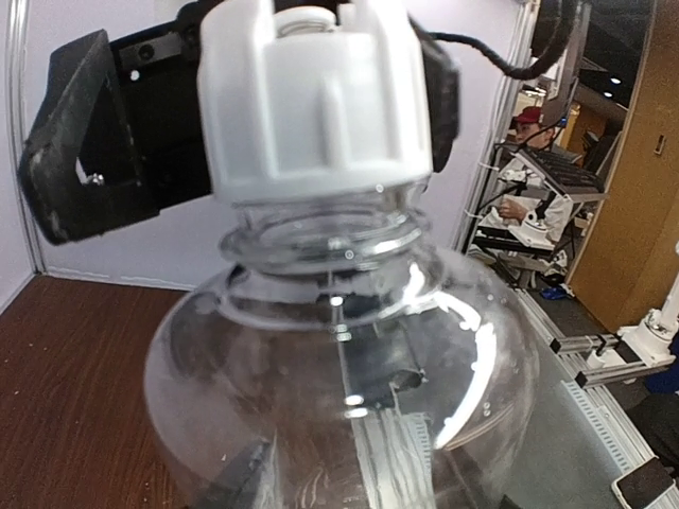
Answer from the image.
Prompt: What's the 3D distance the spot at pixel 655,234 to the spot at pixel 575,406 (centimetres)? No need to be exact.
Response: The distance from the spot at pixel 655,234 to the spot at pixel 575,406 is 222 centimeters.

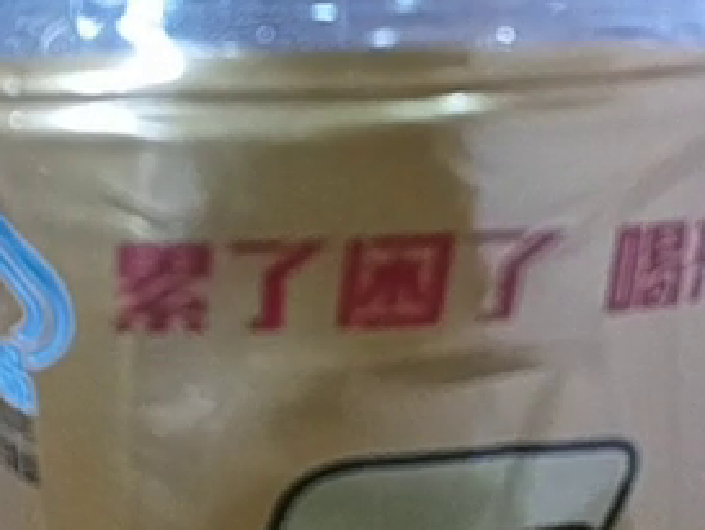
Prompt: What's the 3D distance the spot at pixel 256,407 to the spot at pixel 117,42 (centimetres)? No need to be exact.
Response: The distance from the spot at pixel 256,407 to the spot at pixel 117,42 is 2 centimeters.

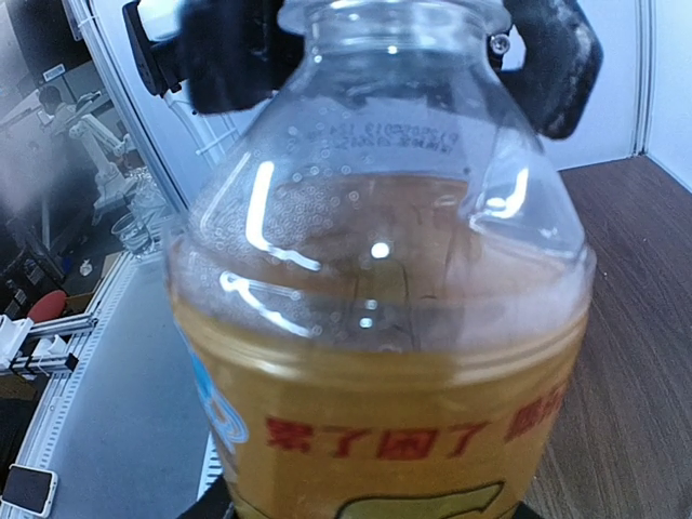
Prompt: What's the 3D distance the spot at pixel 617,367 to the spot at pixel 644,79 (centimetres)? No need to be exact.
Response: The distance from the spot at pixel 617,367 to the spot at pixel 644,79 is 61 centimeters.

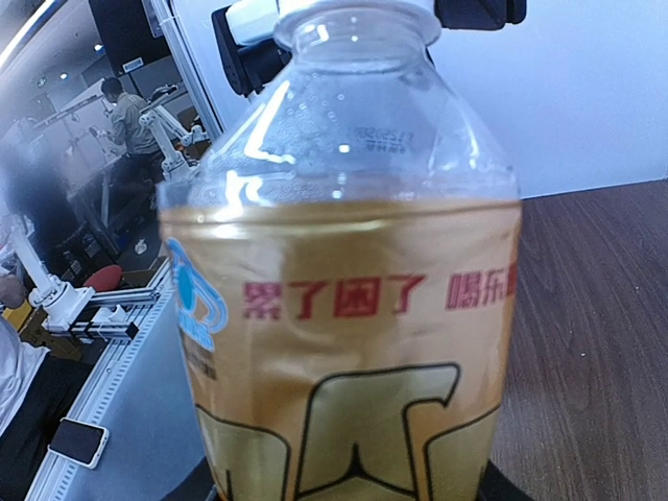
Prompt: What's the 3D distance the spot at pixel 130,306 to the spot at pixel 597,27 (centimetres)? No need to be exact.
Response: The distance from the spot at pixel 130,306 to the spot at pixel 597,27 is 116 centimeters.

